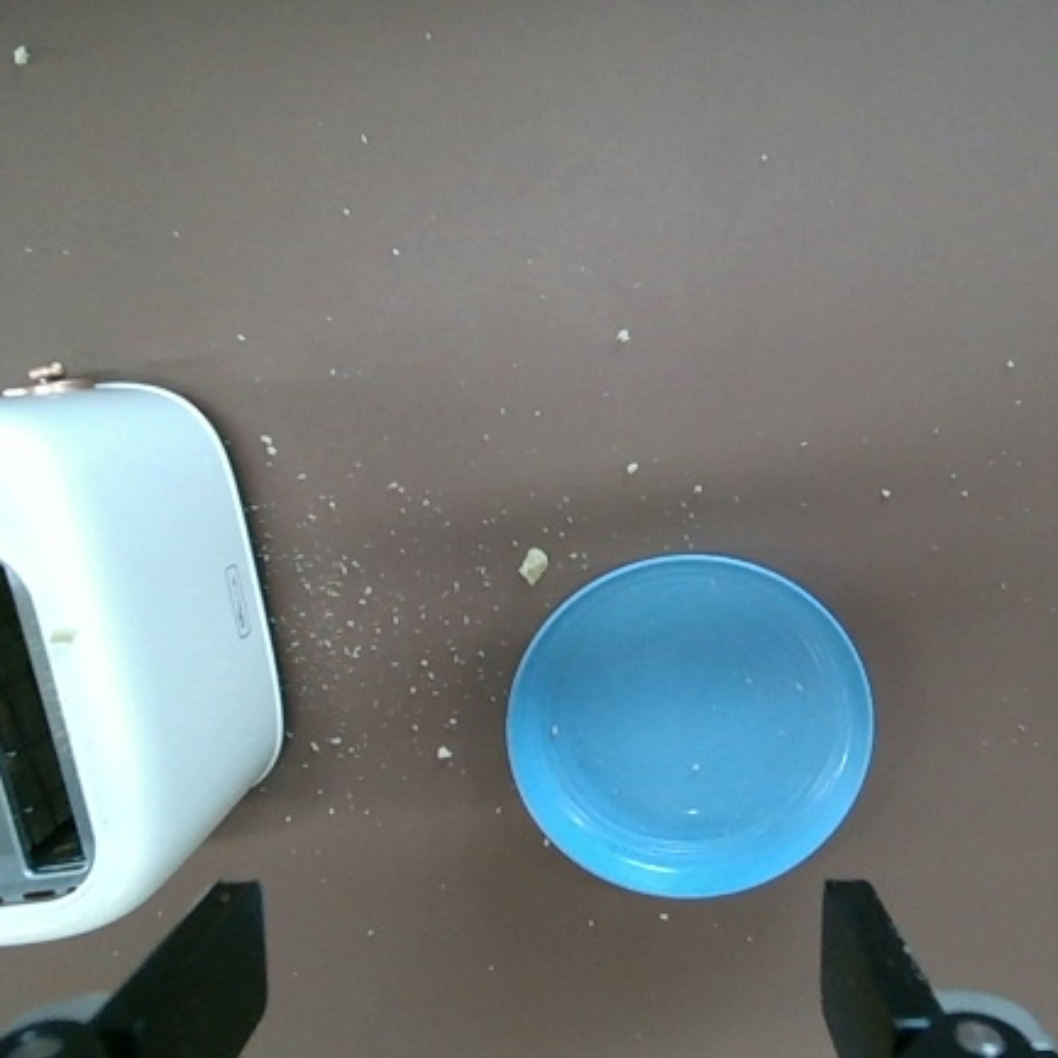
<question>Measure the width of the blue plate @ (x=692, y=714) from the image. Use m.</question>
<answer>Roughly 0.197 meters.</answer>
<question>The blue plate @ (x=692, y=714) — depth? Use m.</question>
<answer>It's about 0.530 meters away.</answer>
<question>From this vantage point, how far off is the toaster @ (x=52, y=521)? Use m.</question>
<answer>The toaster @ (x=52, y=521) sits about 0.356 meters away.</answer>
